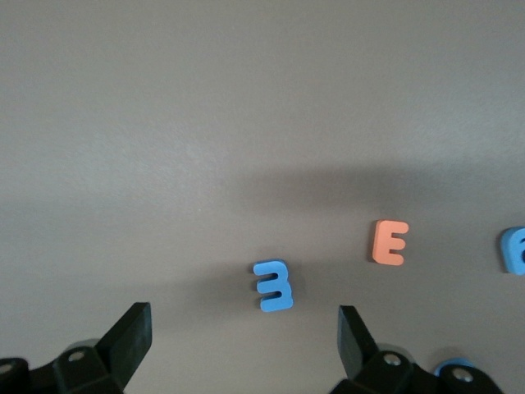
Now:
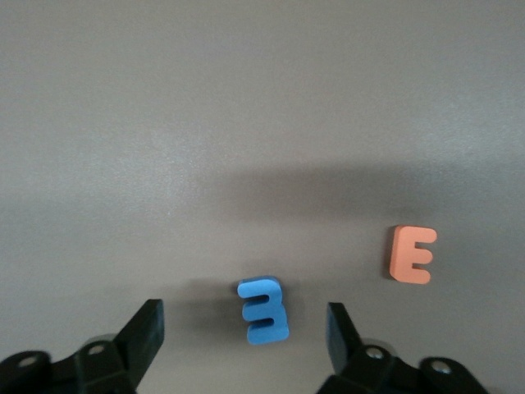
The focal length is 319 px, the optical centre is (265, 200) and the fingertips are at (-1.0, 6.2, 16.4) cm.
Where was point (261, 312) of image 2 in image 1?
[271, 286]
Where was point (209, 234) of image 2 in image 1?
[231, 226]
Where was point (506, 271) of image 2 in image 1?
[463, 256]
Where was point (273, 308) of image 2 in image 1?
[281, 283]
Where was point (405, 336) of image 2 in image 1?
[384, 306]
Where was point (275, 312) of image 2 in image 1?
[282, 286]
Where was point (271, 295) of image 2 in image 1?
[280, 274]
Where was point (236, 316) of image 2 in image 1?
[252, 289]
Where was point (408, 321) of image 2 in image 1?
[387, 295]
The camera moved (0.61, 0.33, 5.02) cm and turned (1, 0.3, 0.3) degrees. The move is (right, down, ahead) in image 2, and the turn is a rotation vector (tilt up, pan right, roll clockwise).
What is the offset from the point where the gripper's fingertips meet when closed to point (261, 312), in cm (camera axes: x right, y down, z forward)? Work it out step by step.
Same point in image 1: (271, 286)
Lens distortion: small
With the camera's turn undone = (271, 286) rotated by (-1, -0.3, -0.3) degrees = (270, 292)
Shift in y = 292 - 312 = -20 px
Pixels from centre = 292 - 200 = 92 px
Depth = (focal length * move down - pixels from centre * move ahead) / shift = (319 * 0.33 - 92 * 5.02) / (-20) = (105.27 - 461.84) / (-20) = -356.57 / (-20) = 17.8 cm
Right of the camera = (x - centre x) * depth / focal length = (261 - 265) * 17.8 / 319 = -0.2 cm
Down from the camera = (y - centre y) * depth / focal length = (312 - 200) * 17.8 / 319 = 6.2 cm
Offset = (right, down, depth) - fingertips = (-0.2, 6.2, 17.8) - (-1.0, 6.2, 16.4) = (0.8, 0.0, 1.4) cm
Between the fingers? maybe
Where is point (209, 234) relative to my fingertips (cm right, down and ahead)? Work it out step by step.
Same point in image 1: (231, 226)
Lens distortion: small
With the camera's turn undone = (231, 226) rotated by (-1, -0.3, -0.3) degrees = (229, 232)
Shift in x = 229 - 209 = 20 px
Pixels from centre = 229 - 265 = -36 px
Depth = (focal length * move right - pixels from centre * move ahead) / shift = (319 * 0.61 - (-36) * 5.02) / 20 = (194.59 - (-180.72)) / 20 = 375.31 / 20 = 18.8 cm
Right of the camera = (x - centre x) * depth / focal length = (209 - 265) * 18.8 / 319 = -3.3 cm
Down from the camera = (y - centre y) * depth / focal length = (234 - 200) * 18.8 / 319 = 2.0 cm
Offset = (right, down, depth) - fingertips = (-3.3, 2.0, 18.8) - (-1.0, 6.2, 16.4) = (-2.3, -4.2, 2.4) cm
Between the fingers? no
